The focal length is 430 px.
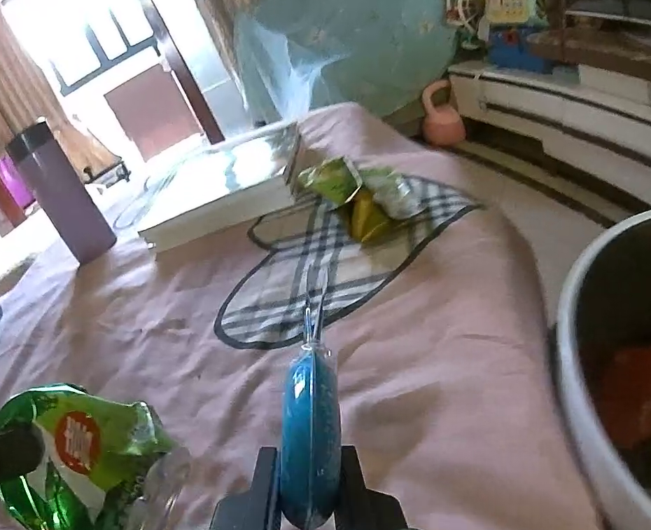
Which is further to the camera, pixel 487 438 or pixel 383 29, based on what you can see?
pixel 383 29

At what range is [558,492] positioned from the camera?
4.45 inches

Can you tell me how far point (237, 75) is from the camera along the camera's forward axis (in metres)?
2.136

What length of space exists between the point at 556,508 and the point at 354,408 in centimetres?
9.8

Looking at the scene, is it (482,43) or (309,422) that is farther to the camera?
(482,43)

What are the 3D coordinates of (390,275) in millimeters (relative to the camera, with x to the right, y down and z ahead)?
(38, 6, 250)

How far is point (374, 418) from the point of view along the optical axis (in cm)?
17.4

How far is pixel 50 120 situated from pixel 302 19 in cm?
265.8

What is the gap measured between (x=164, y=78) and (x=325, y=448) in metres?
3.874

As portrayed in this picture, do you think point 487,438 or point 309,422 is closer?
point 309,422

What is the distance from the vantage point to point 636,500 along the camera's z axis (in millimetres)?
86

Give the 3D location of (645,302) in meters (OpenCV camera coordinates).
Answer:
(0.182, 0.011, 0.195)

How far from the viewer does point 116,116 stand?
3308mm

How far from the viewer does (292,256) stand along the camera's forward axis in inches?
12.17

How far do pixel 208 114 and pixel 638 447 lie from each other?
103.48 inches

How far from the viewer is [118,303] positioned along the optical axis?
359 millimetres

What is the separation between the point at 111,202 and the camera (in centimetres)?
68.3

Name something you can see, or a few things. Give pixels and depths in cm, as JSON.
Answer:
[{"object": "white bin", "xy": [644, 498], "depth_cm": 8.4}]
